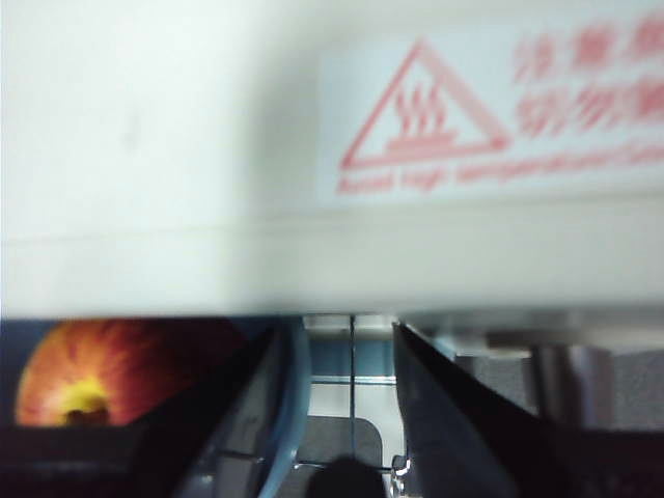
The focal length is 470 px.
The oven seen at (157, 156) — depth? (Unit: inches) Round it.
3 inches.

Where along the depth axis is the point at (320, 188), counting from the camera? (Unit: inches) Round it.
3 inches.

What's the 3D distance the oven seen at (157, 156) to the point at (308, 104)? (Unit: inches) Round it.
1 inch.

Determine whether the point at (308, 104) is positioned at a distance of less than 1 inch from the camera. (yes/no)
No.

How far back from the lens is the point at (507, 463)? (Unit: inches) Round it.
3 inches.

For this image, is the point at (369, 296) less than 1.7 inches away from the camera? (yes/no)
No.

